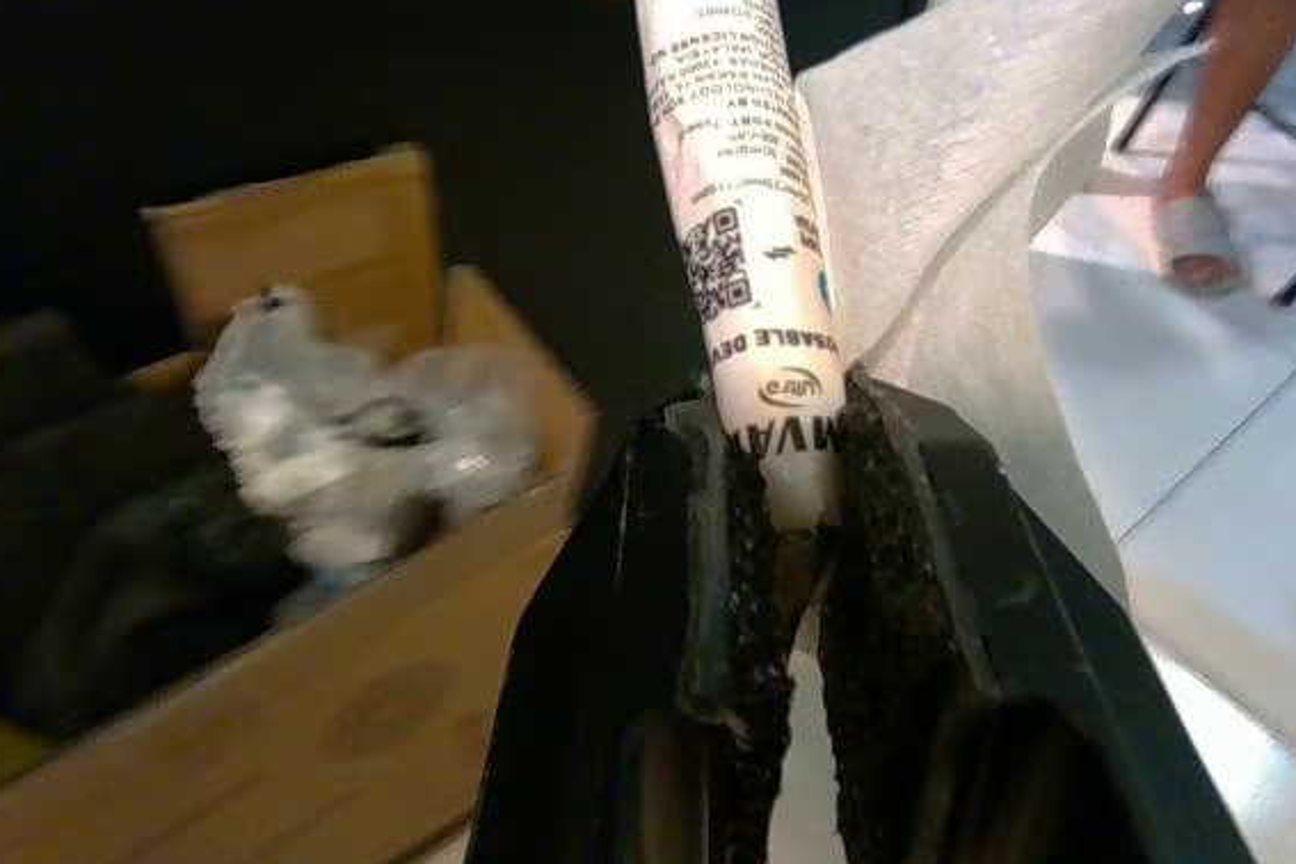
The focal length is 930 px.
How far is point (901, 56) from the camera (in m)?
0.125
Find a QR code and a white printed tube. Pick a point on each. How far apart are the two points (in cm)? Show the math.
QR code: at (714, 245), depth ≈ 9.8 cm
White printed tube: at (734, 138), depth ≈ 10.2 cm
Difference across the image ≈ 1.2 cm
Depth difference = 10.2 - 9.8 = 0.4 cm
Straight-line distance = √(difference across the image² + depth difference²) = √(1.2² + 0.4²) = 1.3 cm
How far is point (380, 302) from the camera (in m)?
0.586
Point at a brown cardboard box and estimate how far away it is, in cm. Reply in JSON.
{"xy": [323, 753], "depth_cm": 51.8}
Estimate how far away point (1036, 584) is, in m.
0.064
